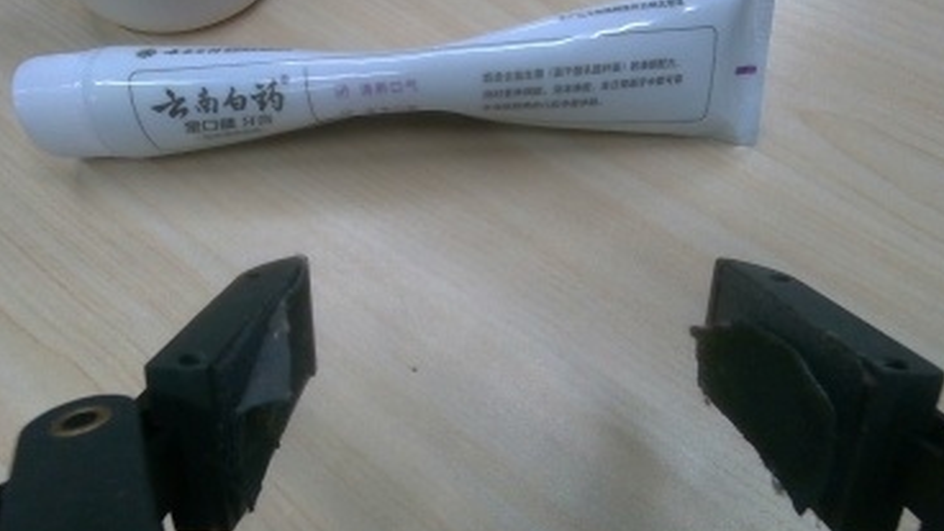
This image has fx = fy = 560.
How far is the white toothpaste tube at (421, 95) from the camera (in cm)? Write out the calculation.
Physical span ≈ 19.3 cm
Endpoints: (37, 144), (765, 53)
Span in the image = √((765 − 37)² + (144 − 53)²) = 734 px
Depth = focal length × physical span ÷ span in the image = 560 × 19.3 ÷ 734 = 14.7 cm
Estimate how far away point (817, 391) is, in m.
0.068
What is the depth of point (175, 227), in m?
0.150
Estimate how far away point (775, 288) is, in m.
0.079
